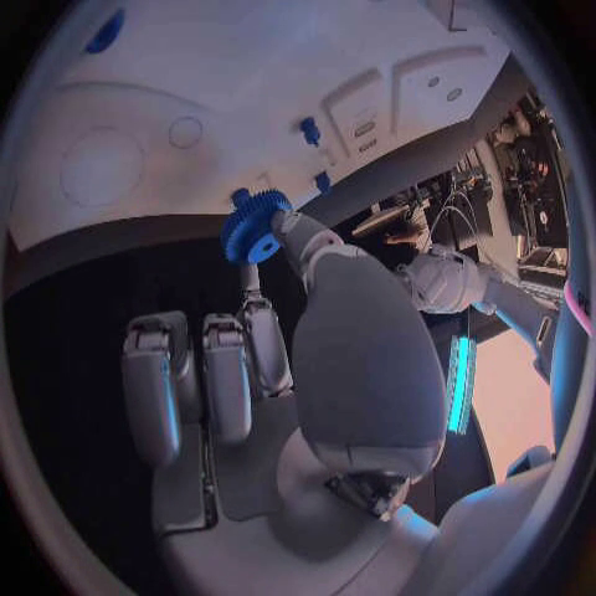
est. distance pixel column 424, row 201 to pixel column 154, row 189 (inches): 57.9
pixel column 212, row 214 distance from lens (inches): 7.8
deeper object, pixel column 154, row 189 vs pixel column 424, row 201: pixel column 424, row 201
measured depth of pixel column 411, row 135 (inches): 6.4
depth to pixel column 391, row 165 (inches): 10.1
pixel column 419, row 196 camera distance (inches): 37.5
